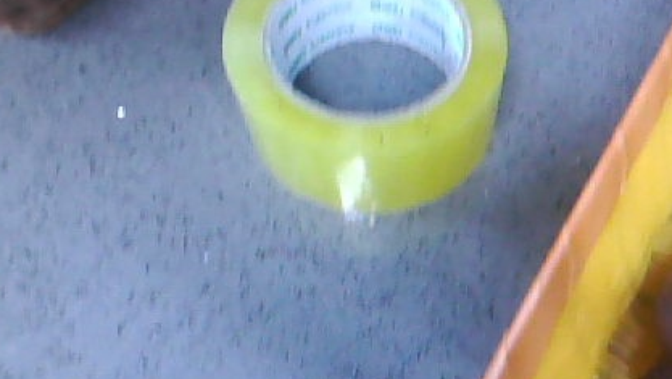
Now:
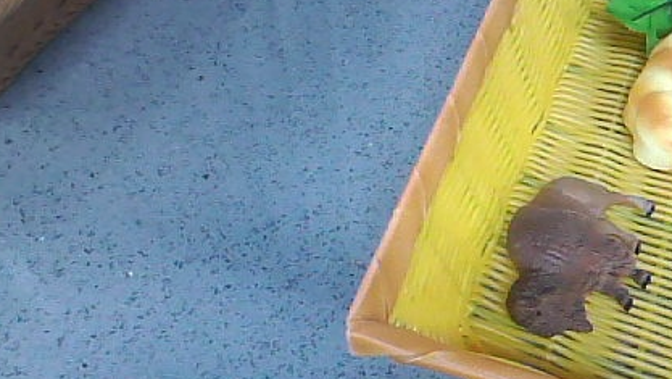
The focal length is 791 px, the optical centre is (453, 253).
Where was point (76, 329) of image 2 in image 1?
[139, 317]
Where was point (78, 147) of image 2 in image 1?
[161, 88]
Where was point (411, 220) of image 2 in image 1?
[553, 296]
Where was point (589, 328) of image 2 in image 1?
out of view
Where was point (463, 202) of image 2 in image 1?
[610, 259]
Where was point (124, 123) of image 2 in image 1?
[216, 64]
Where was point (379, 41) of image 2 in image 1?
out of view
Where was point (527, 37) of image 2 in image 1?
out of view
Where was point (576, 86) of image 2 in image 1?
out of view
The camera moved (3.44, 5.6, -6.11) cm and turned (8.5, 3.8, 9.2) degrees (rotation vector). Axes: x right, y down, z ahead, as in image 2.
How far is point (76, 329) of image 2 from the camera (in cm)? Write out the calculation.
Same point in image 1: (139, 317)
Lens distortion: small
With the camera's turn undone = (139, 317) rotated by (-8.5, -3.8, -9.2) degrees = (92, 498)
Disparity in y = 498 − 329 = 169 px
Pixels from centre = 498 − 253 = 245 px
Depth = (focal length × move down − pixels from centre × move ahead) / disparity = (791 × 5.6 − 245 × (-6.11)) / 169 = (4429.6 − (-1496.95)) / 169 = 5926.55 / 169 = 35.1 cm
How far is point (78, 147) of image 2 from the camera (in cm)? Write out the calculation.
Same point in image 1: (161, 88)
Lens distortion: small
With the camera's turn undone = (161, 88) rotated by (-8.5, -3.8, -9.2) degrees = (91, 258)
Disparity in y = 258 − 147 = 111 px
Pixels from centre = 258 − 253 = 5 px
Depth = (focal length × move down − pixels from centre × move ahead) / disparity = (791 × 5.6 − 5 × (-6.11)) / 111 = (4429.6 − (-30.55)) / 111 = 4460.15 / 111 = 40.2 cm
